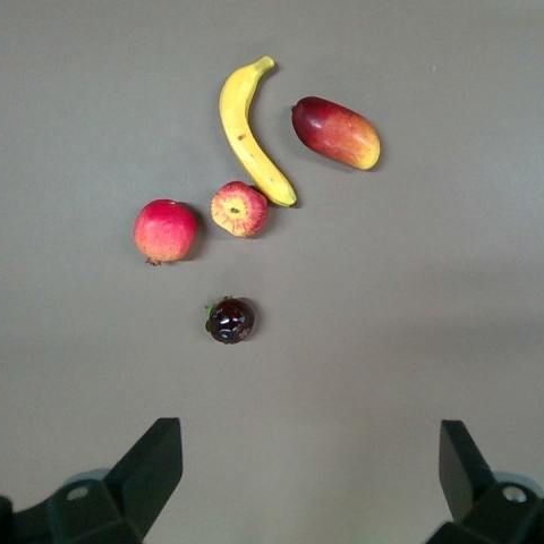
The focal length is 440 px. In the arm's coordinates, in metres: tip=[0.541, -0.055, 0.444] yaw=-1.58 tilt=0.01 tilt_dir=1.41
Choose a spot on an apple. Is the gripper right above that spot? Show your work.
Apple: at (240, 209)
Going straight down, the gripper lands at: (333, 293)
Offset right in the image ~ -0.110 m
Offset up in the image ~ 0.115 m
Image right, in the arm's axes = (cos(yaw), sin(yaw)) = (cos(-1.58), sin(-1.58)) = (-0.009, -1.000)
Image up, in the arm's axes = (-sin(yaw), cos(yaw)) = (1.000, -0.009)
Move = offset right * image right + offset up * image up = -0.110 * (-0.009, -1.000) + 0.115 * (1.000, -0.009) = (0.116, 0.109) m
Target = tip + move = (0.541, -0.055) + (0.116, 0.109) = (0.657, 0.054) m
Distance to move = sqrt(0.116**2 + 0.109**2) = 0.159 m
Lined up (within 0.02 m)? 0.159 >= 0.02, so no
